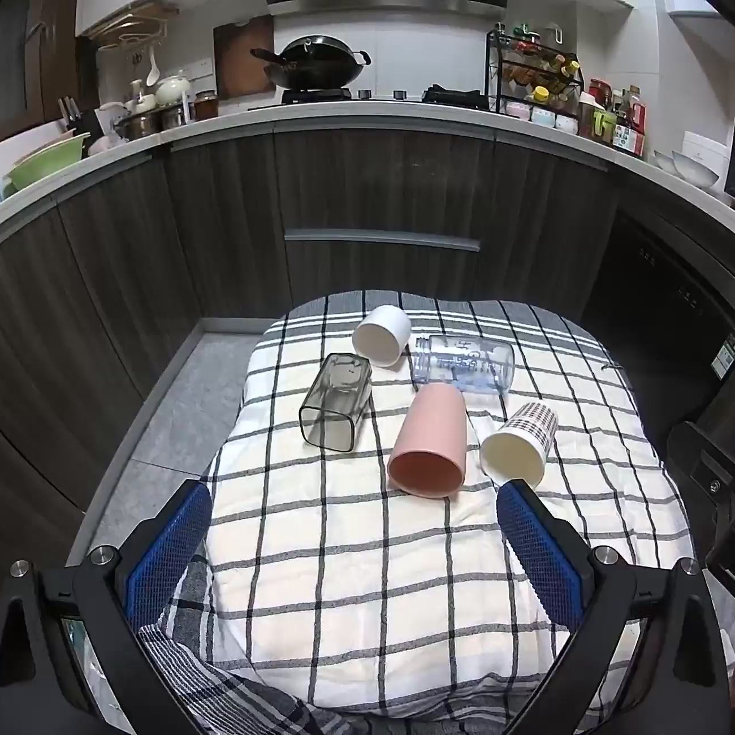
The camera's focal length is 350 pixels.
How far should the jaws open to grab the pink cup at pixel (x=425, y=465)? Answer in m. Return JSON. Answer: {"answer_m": 0.065}
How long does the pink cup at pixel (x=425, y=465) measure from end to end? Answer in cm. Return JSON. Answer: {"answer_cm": 12.1}
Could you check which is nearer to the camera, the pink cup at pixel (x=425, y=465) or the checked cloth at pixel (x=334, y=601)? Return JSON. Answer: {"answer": "checked cloth"}
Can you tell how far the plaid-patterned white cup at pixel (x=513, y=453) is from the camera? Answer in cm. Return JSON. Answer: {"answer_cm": 31.5}
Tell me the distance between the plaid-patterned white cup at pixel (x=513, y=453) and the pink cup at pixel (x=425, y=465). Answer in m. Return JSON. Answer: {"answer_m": 0.092}
